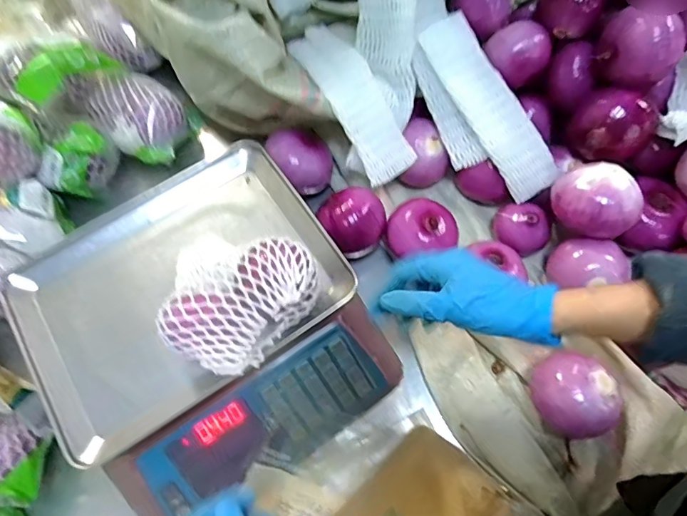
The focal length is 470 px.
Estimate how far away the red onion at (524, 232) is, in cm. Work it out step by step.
Edges: (491, 229), (550, 229)
Physical size ≈ 7.5 cm
Size in the image = 550 - 491 = 59 px
Distance = focal length * physical size / size in the image = 470 * 7.5 / 59 = 59.7 cm
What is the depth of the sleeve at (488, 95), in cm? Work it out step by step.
Edges: (435, 22), (542, 190)
Physical size ≈ 24.4 cm
Size in the image = sqrt((542 - 435)^2 + (190 - 22)^2) = 199 px
Distance = focal length * physical size / size in the image = 470 * 24.4 / 199 = 57.6 cm
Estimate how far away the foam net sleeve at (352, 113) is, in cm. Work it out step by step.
Edges: (310, 27), (399, 174)
Physical size ≈ 21.4 cm
Size in the image = sqrt((399 - 310)^2 + (174 - 27)^2) = 172 px
Distance = focal length * physical size / size in the image = 470 * 21.4 / 172 = 58.5 cm
